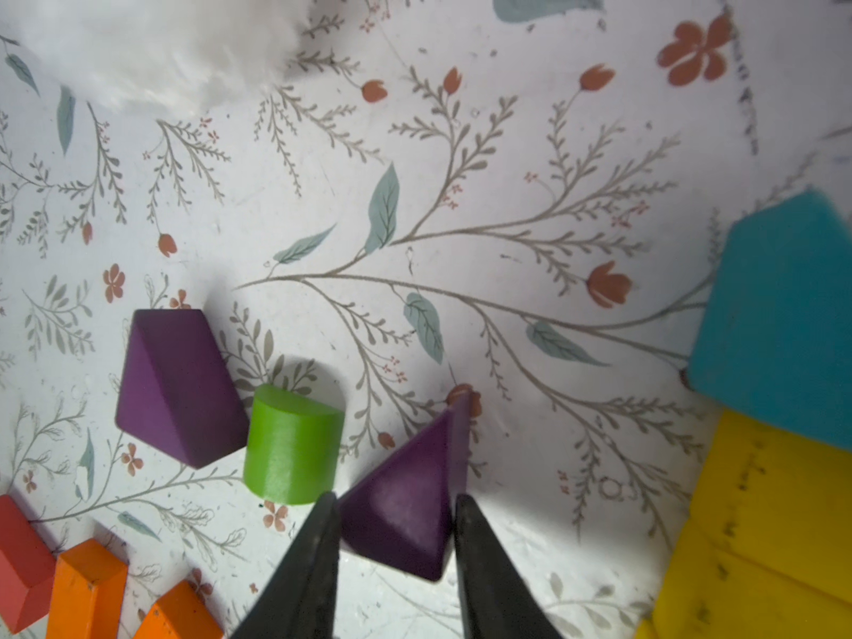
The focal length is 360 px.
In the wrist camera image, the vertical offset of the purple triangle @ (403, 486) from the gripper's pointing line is 6 mm up.
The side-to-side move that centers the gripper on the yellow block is 84 mm right.
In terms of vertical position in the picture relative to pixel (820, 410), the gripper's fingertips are further down.
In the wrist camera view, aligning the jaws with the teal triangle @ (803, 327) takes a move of 74 mm right and 56 mm up.
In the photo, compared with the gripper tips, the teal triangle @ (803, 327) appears higher.
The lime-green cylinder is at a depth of 120 mm.
